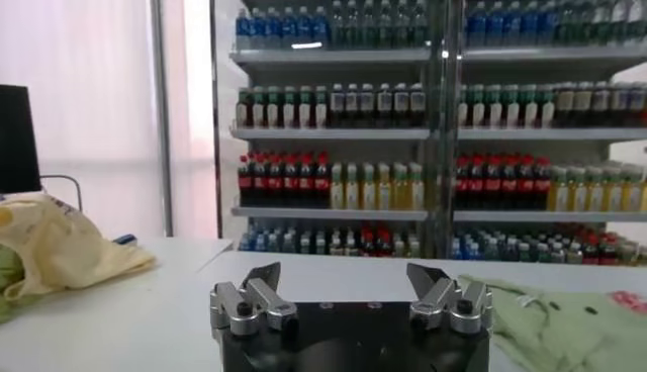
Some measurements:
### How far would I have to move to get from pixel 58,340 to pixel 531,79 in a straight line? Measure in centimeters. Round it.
197 centimeters

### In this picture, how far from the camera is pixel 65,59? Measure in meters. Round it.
2.14 meters

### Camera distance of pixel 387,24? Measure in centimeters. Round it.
150 centimeters

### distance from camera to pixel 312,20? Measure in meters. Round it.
1.51 meters

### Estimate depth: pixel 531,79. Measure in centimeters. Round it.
164 centimeters

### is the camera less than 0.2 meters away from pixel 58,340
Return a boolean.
False

